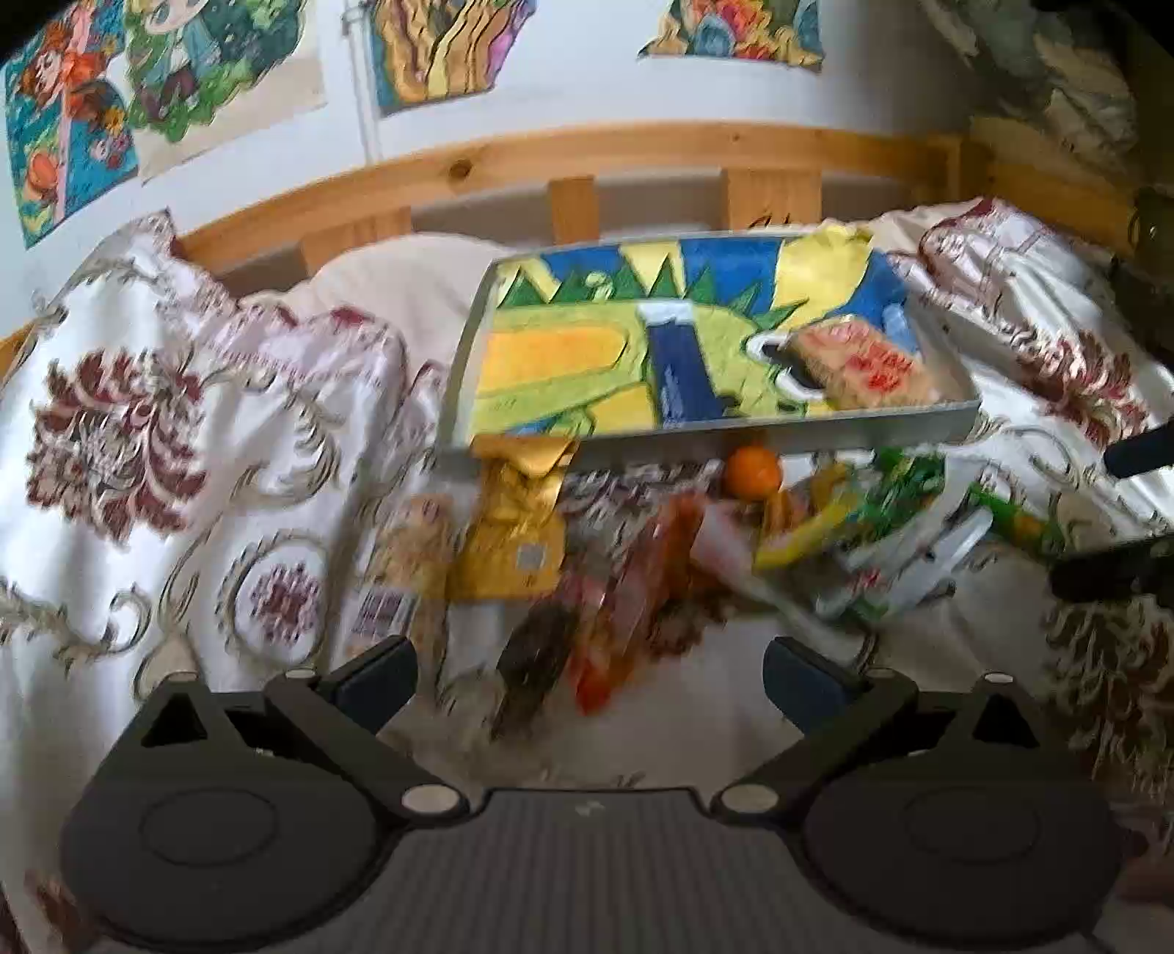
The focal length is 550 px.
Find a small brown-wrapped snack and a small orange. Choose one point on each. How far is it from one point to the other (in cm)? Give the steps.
Small brown-wrapped snack: at (858, 365), depth ≈ 33.3 cm
Small orange: at (752, 468), depth ≈ 29.8 cm
Difference across the image ≈ 11.9 cm
Depth difference = 33.3 − 29.8 = 3.5 cm
Total distance = √(difference across the image² + depth difference²) = √(11.9² + 3.5²) = 12.4 cm
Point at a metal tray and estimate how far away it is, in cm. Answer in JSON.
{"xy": [952, 419], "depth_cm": 28.9}
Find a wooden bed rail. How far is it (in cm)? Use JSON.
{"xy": [772, 166], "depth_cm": 48.0}
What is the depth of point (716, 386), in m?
0.367
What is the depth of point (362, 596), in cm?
23.0
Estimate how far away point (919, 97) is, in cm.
47.8
